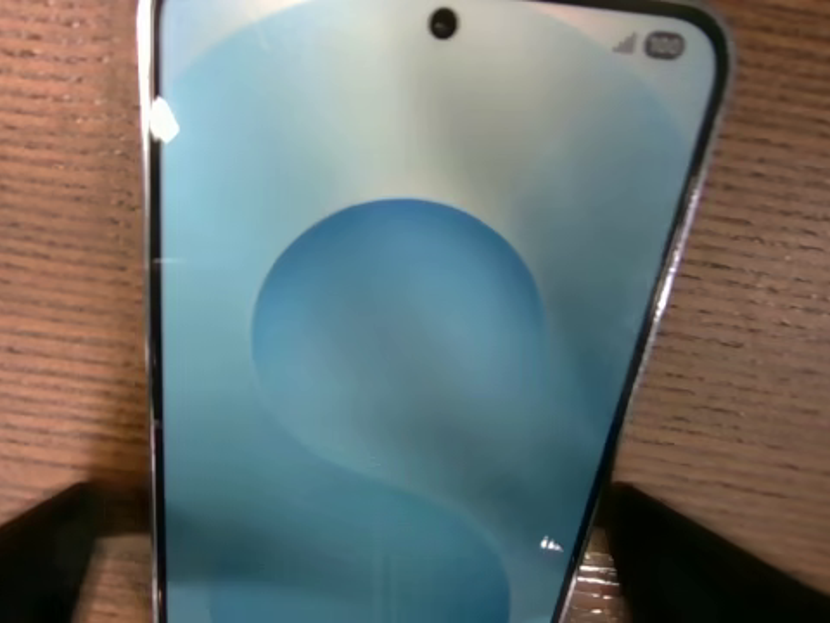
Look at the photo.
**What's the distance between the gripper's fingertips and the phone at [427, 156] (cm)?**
~5.9 centimetres

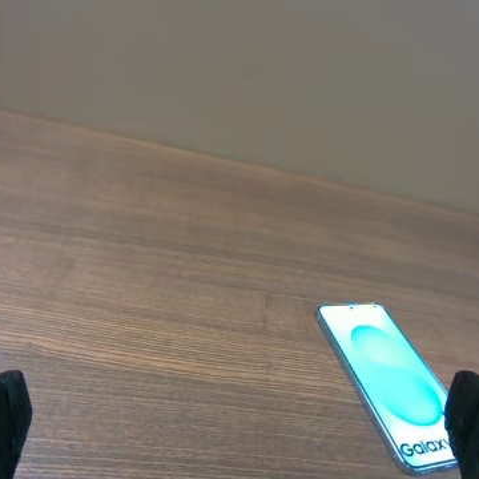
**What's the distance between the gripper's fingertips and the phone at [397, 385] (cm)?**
~26.1 centimetres

